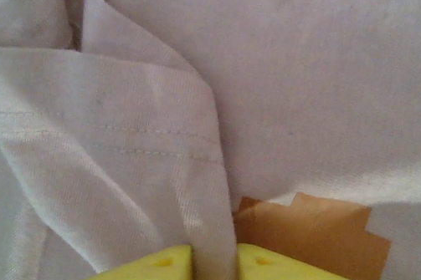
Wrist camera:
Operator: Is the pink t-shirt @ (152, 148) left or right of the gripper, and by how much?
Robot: Left 18 mm.
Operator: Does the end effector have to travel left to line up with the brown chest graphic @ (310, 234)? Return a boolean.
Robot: False
